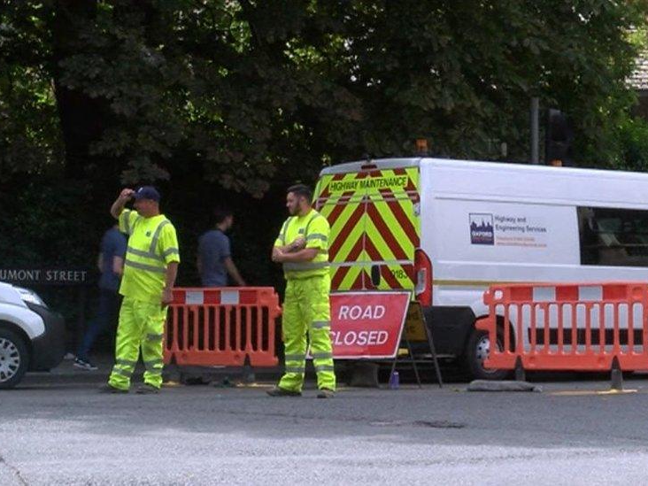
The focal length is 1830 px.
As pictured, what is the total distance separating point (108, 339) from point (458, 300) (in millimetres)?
5741

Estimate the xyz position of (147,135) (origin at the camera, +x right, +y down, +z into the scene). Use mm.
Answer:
(-2031, -1232, 21081)

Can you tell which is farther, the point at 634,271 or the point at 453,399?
the point at 634,271

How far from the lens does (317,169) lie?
22913mm

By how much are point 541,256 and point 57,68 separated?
6.47 m

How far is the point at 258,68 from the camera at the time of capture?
21788mm

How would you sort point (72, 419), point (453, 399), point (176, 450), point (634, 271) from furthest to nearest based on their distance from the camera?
point (634, 271) > point (453, 399) > point (72, 419) > point (176, 450)

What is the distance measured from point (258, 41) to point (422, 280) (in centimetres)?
504

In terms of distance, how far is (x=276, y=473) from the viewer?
10.0m

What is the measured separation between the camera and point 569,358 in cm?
1770

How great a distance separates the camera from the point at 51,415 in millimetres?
13265

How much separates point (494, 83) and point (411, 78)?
1573 mm

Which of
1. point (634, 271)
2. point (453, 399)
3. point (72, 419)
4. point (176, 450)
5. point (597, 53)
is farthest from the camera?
point (597, 53)

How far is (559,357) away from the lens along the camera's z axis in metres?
17.8

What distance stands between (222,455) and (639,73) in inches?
1380

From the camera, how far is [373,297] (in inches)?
704

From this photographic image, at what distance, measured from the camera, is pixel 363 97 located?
75.1 ft

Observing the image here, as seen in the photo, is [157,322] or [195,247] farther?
[195,247]

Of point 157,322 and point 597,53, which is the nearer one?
point 157,322

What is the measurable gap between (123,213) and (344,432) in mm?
5376

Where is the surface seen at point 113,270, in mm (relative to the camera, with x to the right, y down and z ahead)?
(-2287, 299, 19945)

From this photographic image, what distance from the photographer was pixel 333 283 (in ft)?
63.2

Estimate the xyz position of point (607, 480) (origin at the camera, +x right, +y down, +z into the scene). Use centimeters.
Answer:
(153, 128, 982)
